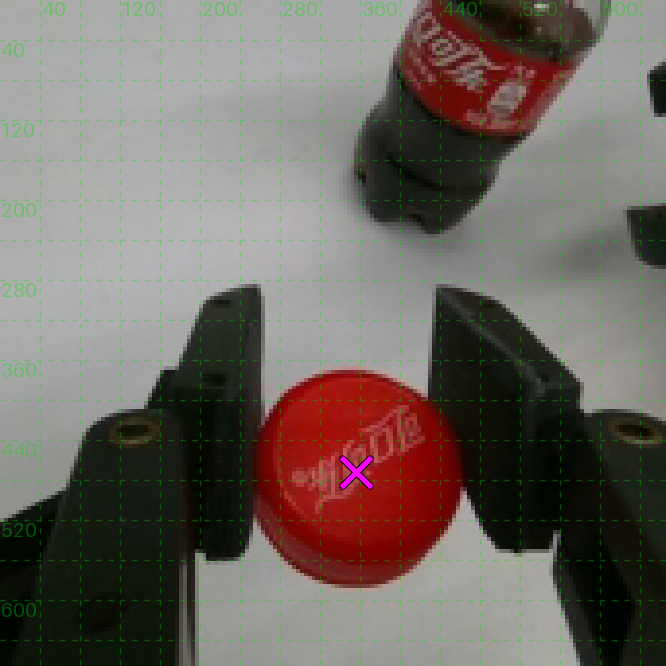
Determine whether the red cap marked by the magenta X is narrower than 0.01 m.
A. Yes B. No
B
